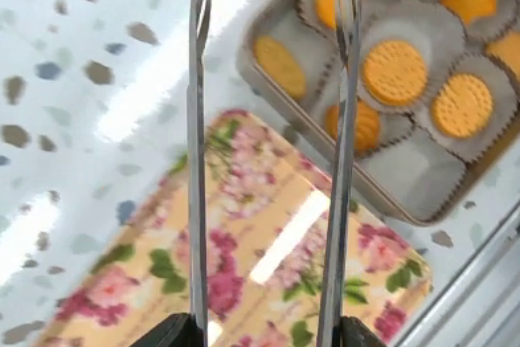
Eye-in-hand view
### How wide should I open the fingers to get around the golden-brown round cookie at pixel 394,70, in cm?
5 cm

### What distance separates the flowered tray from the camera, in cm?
38 cm

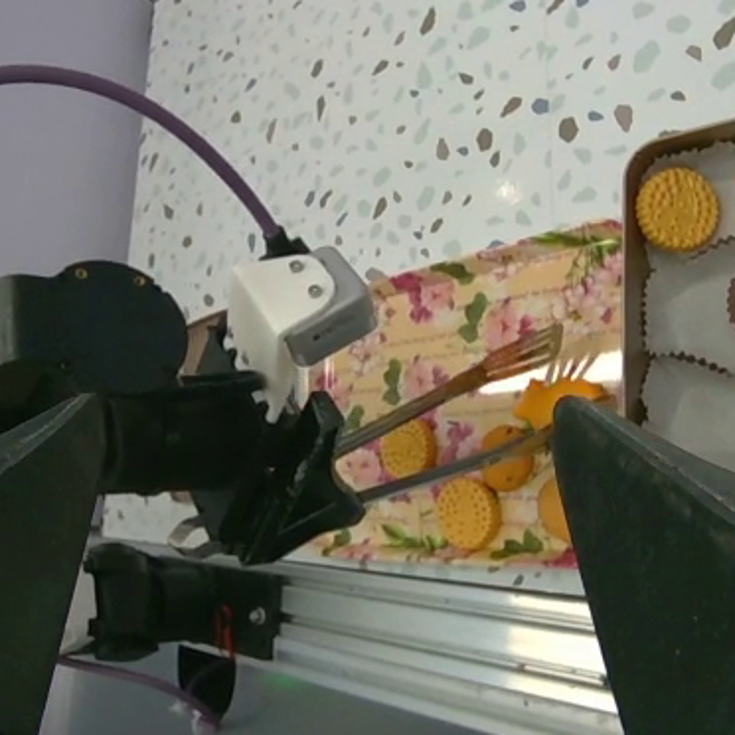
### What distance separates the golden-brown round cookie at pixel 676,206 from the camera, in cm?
43 cm

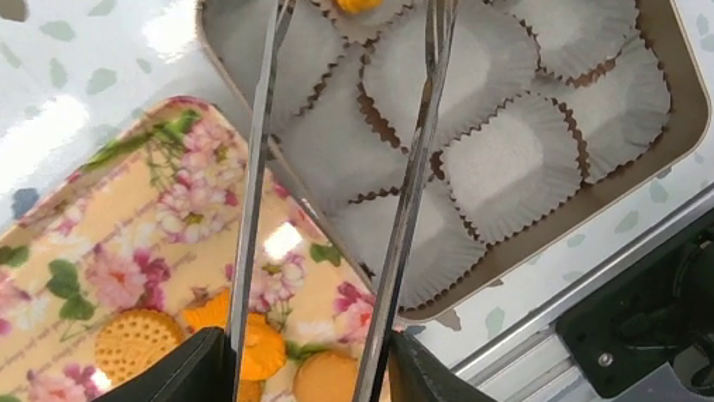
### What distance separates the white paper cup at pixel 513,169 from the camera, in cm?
31 cm

